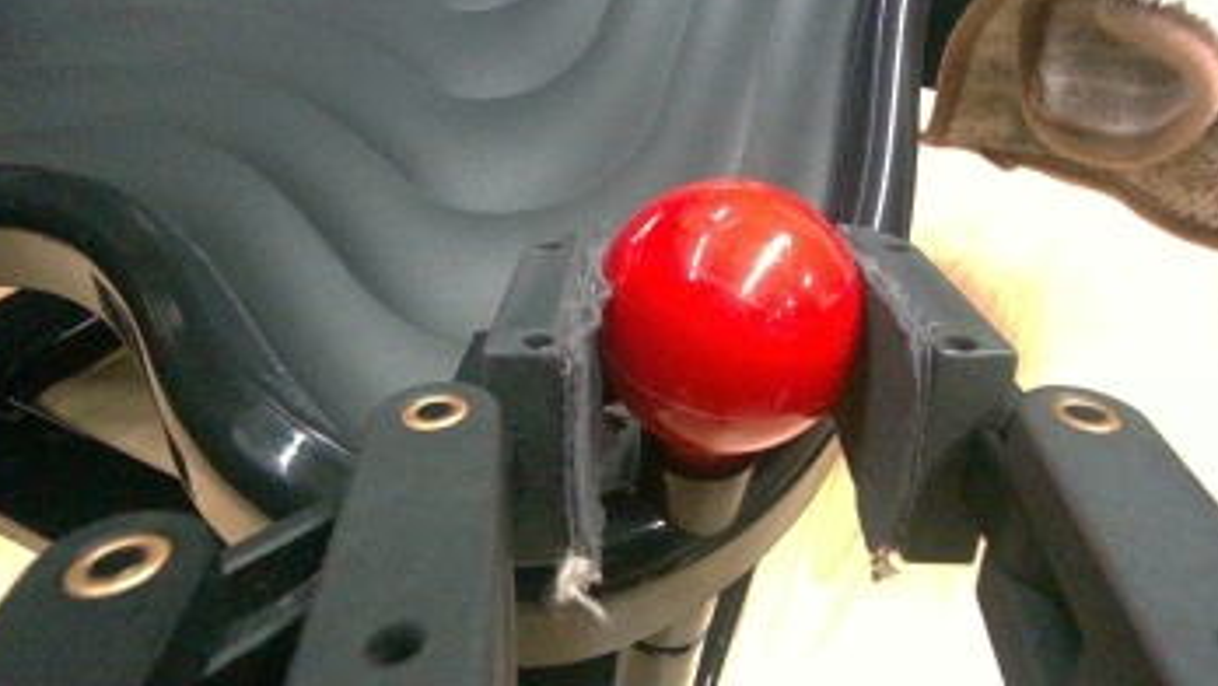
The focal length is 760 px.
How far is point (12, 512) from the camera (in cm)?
19.8
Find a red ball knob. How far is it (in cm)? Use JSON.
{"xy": [729, 316], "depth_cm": 8.5}
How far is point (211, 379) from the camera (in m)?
0.118
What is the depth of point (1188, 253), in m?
0.397
